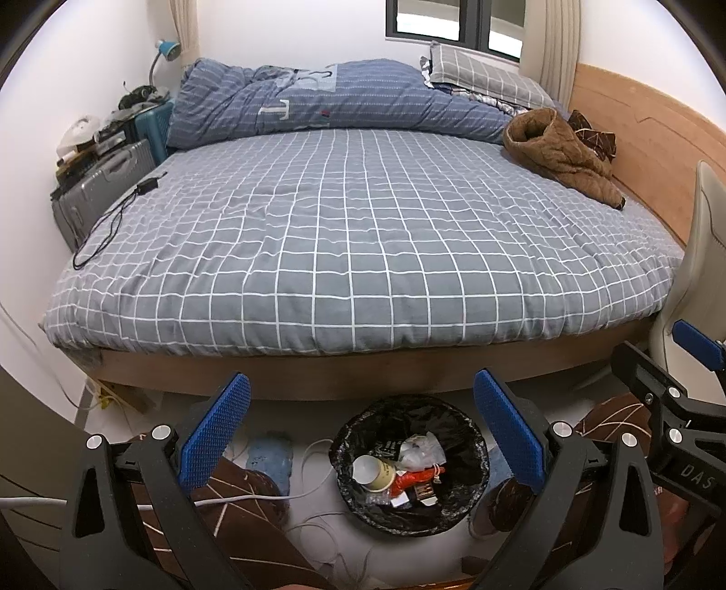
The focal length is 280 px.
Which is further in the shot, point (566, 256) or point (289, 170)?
point (289, 170)

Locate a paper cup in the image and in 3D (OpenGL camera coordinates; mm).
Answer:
(375,472), at (30, -345, -476)

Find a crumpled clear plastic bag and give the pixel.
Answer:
(422, 452)

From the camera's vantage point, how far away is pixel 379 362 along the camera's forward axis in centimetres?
41.6

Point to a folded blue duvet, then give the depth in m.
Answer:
(318,100), 0.859 m

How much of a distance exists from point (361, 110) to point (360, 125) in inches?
2.87

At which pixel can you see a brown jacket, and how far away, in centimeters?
(558, 154), 63.6 centimeters

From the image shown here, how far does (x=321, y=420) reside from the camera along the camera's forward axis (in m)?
0.724

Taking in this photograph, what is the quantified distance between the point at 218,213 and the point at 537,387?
3.321 ft

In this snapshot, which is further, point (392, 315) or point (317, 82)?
point (317, 82)

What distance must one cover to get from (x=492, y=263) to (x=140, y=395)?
1.098 metres

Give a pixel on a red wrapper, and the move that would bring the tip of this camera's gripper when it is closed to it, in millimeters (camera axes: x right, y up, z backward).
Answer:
(413, 480), offset (114, -353, -366)

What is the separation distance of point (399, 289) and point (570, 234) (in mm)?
446

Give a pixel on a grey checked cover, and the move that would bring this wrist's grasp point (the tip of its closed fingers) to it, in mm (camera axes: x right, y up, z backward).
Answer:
[363,236], offset (6, 131, -300)

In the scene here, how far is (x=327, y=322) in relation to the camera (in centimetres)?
33.9

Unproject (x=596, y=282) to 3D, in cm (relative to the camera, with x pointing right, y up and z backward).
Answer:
(42.7, 2.9, -37.0)

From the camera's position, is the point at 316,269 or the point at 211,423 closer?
the point at 211,423

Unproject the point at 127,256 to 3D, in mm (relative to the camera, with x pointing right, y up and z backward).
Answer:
(-440, 79, -389)

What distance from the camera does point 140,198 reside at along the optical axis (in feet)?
1.876

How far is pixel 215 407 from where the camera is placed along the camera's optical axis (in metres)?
0.082

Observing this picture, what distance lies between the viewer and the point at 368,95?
2.809 ft

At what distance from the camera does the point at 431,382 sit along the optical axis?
0.484 m

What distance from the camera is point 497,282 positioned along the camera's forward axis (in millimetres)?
358
